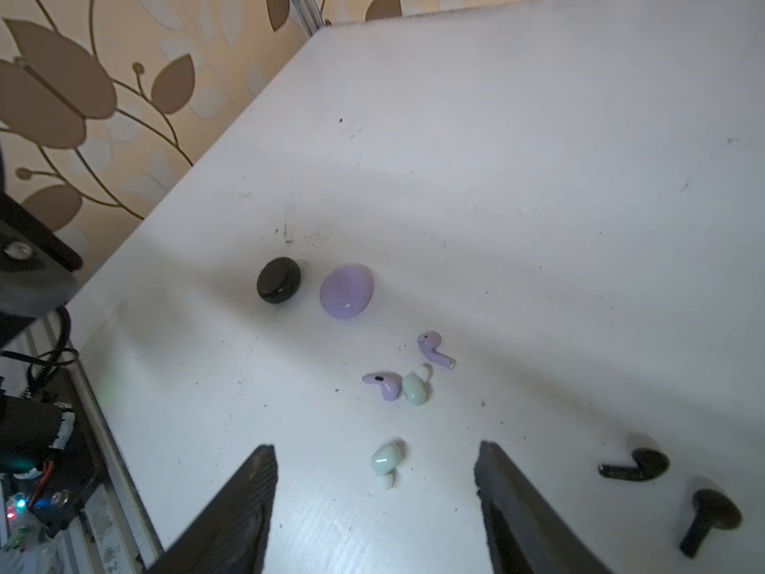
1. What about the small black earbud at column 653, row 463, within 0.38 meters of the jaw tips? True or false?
true
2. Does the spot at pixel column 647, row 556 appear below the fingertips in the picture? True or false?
true
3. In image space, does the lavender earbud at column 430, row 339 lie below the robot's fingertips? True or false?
false
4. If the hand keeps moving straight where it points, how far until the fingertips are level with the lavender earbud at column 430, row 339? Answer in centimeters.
~14.1 centimeters
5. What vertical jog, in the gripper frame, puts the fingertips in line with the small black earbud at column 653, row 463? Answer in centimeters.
7.0 centimeters down
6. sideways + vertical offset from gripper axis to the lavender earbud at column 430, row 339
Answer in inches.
1.7 inches to the right, 2.5 inches down
